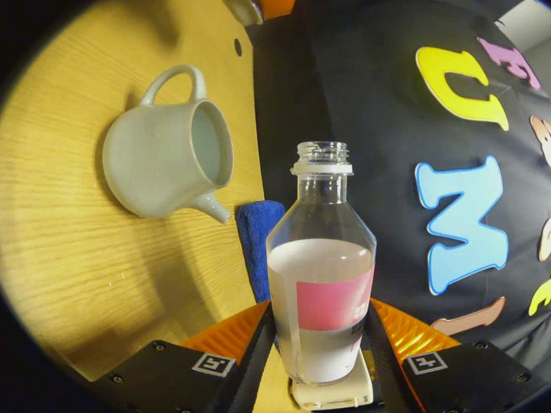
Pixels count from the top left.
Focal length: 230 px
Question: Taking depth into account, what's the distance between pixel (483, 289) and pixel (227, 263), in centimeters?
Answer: Roughly 70.8 cm in a straight line.

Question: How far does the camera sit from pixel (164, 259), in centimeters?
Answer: Roughly 17.7 cm.

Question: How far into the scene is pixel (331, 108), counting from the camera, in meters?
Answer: I'd estimate 0.454 m.

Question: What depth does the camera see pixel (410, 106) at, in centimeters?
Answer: Looks like 41.3 cm.

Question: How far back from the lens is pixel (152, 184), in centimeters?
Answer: It's roughly 11.3 cm from the lens.

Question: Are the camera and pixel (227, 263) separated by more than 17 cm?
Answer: yep

